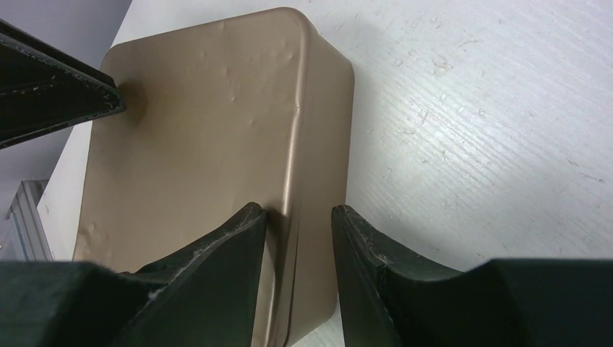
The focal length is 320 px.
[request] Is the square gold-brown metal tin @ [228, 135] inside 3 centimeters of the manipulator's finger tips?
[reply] no
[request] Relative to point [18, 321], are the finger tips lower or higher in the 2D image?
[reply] higher
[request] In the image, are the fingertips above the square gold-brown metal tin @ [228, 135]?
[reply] no
